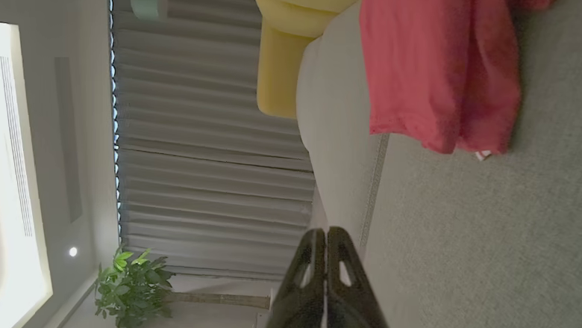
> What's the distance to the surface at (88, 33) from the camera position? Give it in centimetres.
Roughly 353.0cm.
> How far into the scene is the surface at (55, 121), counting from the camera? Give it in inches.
About 130.4in from the camera.
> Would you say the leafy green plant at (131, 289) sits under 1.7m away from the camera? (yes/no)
no
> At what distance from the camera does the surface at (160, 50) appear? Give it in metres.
Roughly 3.620m.
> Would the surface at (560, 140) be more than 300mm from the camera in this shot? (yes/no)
no
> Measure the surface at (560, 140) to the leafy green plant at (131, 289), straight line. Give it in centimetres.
They're about 356.2cm apart.
